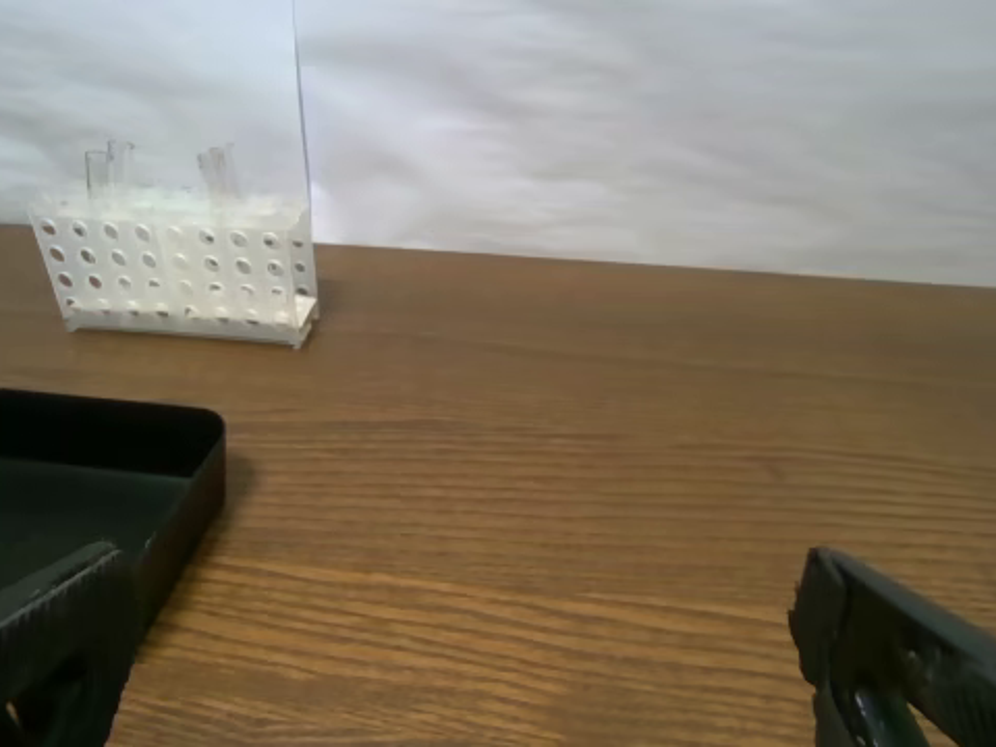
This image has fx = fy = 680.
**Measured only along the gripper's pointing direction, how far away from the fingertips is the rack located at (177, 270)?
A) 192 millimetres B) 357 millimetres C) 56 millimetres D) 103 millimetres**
B

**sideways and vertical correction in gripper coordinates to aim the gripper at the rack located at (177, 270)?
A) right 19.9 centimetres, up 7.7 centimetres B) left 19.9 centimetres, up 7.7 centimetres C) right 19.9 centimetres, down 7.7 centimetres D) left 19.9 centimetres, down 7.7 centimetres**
D

